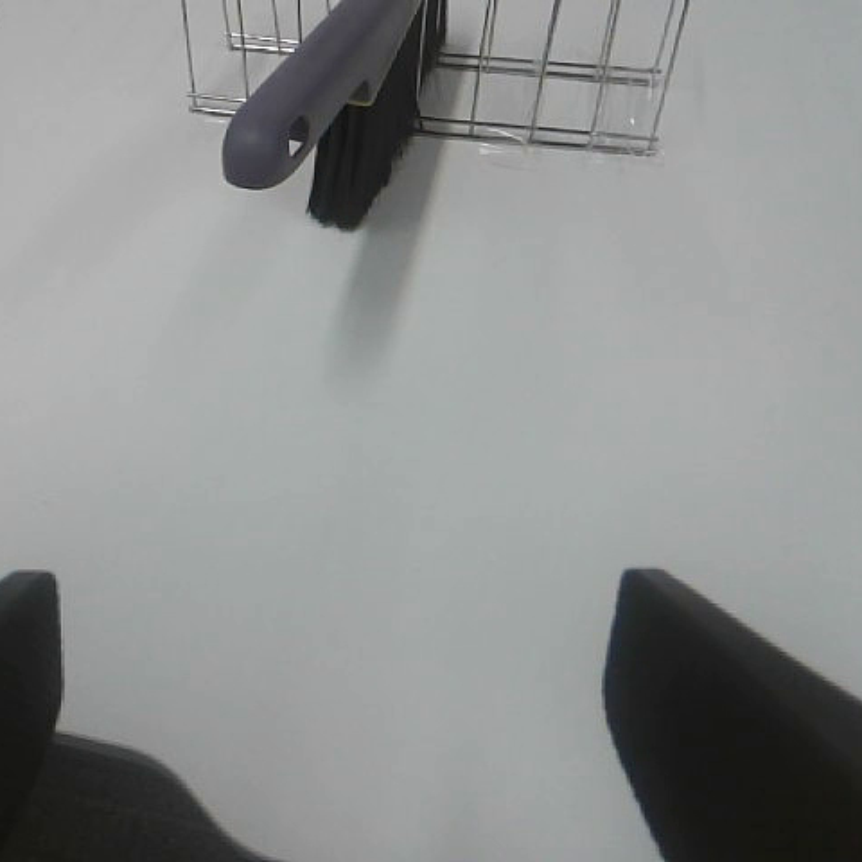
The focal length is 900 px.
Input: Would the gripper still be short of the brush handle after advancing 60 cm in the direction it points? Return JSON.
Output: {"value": false}
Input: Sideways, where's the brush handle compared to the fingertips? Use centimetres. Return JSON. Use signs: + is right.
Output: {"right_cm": 0.9}
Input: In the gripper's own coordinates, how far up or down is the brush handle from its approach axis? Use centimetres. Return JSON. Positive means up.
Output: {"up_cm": 6.9}
